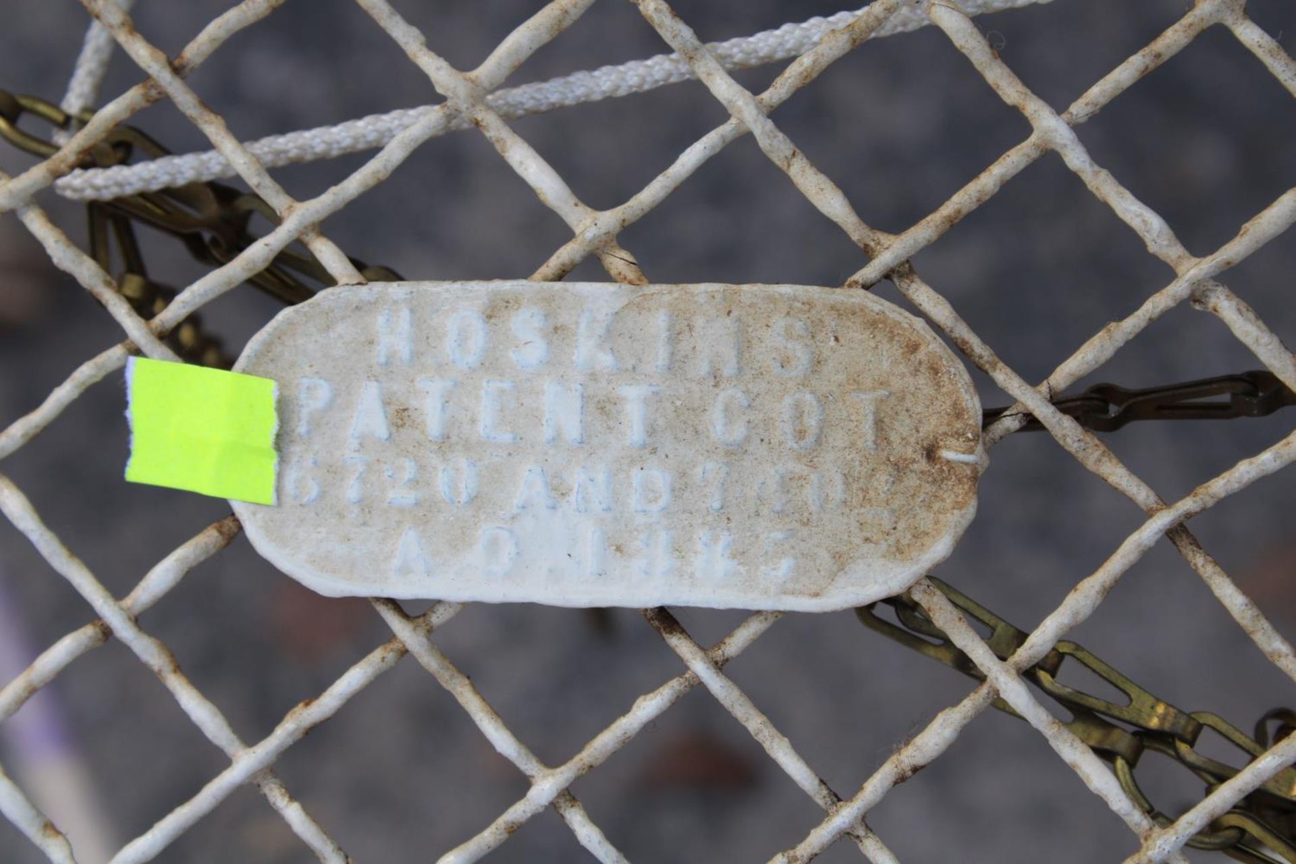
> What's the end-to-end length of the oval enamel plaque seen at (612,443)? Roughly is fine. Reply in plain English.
The longest visible dimension of the oval enamel plaque seen at (612,443) is 9 cm.
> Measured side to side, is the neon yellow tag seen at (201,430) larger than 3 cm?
Nope.
